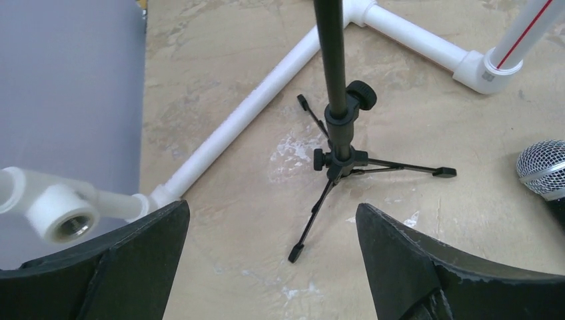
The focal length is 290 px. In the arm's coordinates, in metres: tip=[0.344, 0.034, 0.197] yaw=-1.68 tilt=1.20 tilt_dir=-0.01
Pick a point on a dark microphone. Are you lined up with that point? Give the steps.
Dark microphone: pixel (540, 163)
Going straight down, the gripper lands at: (318, 239)
Offset right in the picture ≈ 0.205 m
Offset up in the picture ≈ 0.057 m
Picture right, in the arm's axes = (cos(yaw), sin(yaw)) = (cos(-1.68), sin(-1.68)) = (-0.109, -0.994)
Picture up, in the arm's axes = (-sin(yaw), cos(yaw)) = (0.994, -0.109)
Move = offset right × picture right + offset up × picture up = 0.205 × (-0.109, -0.994) + 0.057 × (0.994, -0.109) = (0.034, -0.210) m
Target = tip + move = (0.344, 0.034) + (0.034, -0.210) = (0.378, -0.176) m
Distance to move = √(0.034² + (-0.210)²) = 0.213 m
Lined up (within 0.02 m)? 0.213 ≥ 0.02, so no
